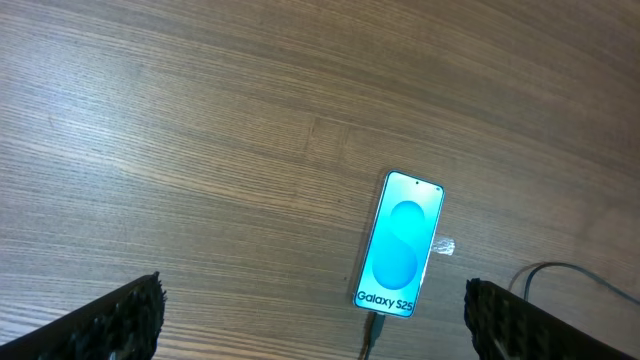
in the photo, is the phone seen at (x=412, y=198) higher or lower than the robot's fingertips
Higher.
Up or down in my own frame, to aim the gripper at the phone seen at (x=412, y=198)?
Down.
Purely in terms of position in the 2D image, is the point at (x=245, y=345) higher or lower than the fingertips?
Lower.
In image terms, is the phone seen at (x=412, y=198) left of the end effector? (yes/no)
No.
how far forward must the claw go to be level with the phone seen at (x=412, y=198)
Approximately 232mm.
